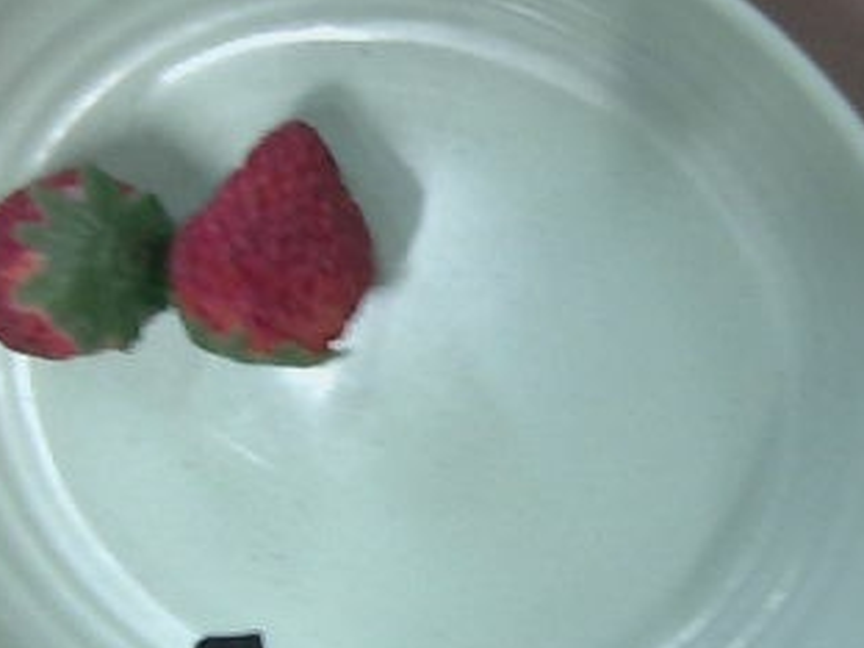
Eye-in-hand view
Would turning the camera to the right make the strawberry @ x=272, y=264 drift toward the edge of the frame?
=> yes
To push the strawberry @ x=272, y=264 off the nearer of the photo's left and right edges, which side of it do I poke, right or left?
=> right
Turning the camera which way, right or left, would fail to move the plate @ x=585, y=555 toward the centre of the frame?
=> left
